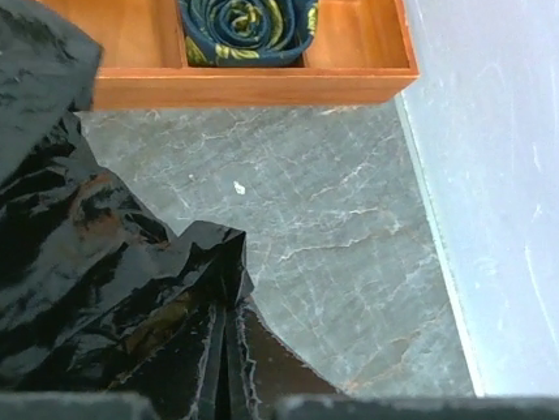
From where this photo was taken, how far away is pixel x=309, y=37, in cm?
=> 35.9 cm from the camera.
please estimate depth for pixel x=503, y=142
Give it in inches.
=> I'd estimate 16.6 in.
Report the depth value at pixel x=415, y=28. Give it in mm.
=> 482 mm from the camera.
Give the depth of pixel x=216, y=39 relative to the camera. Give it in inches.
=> Roughly 14.5 in from the viewpoint.
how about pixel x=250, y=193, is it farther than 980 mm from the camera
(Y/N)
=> N
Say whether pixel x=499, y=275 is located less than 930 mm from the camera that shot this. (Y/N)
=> Y
